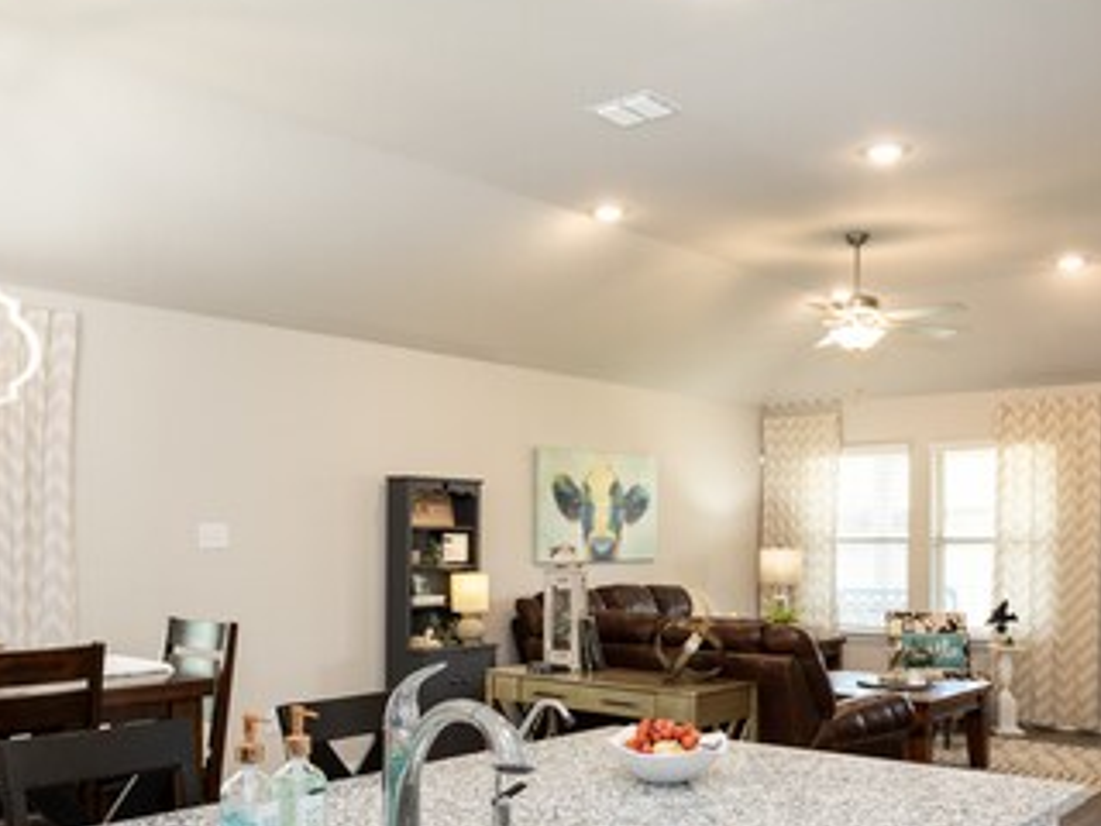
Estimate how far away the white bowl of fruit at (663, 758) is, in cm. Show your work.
Edges: (612, 740), (730, 740)
True size ≈ 21.8 cm
Size in pixels = 730 - 612 = 118 px
Focal length ≈ 1200 px
Distance from the camera = focal length · true size / size in pixels = 1200 · 21.8 / 118 = 221.7 cm
